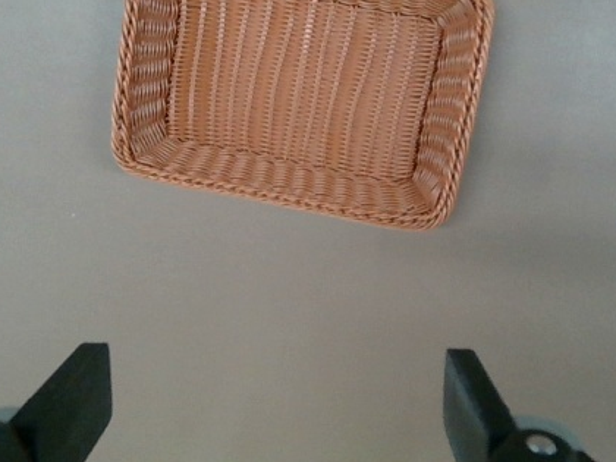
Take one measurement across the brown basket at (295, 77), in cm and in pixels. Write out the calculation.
Actual size ≈ 34.5 cm
Edges: (121, 43), (474, 110)
Apparent size = sqrt((474 - 121)^2 + (110 - 43)^2) = 359 px
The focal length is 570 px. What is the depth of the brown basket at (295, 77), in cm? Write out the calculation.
Depth = focal length * actual size / apparent size = 570 * 34.5 / 359 = 54.8 cm
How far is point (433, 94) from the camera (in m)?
0.595
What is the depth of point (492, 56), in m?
0.592
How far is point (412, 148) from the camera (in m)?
0.608
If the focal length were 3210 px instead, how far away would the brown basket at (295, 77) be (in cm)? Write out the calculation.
Depth = focal length * actual size / apparent size = 3210 * 34.5 / 359 = 308.5 cm
